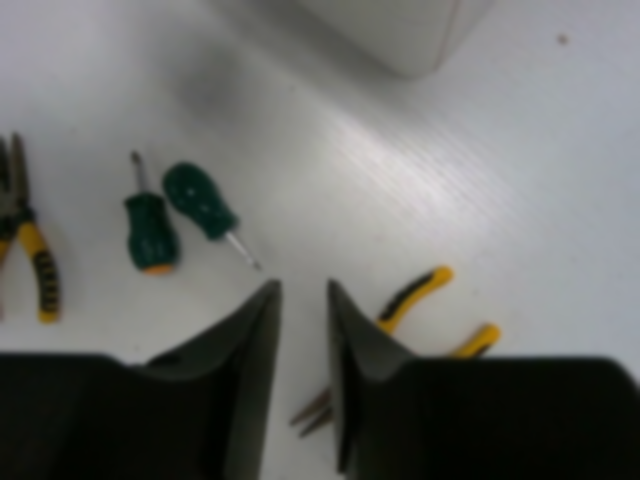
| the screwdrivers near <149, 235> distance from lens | 284 mm. |
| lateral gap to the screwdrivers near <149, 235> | 119 mm left. |
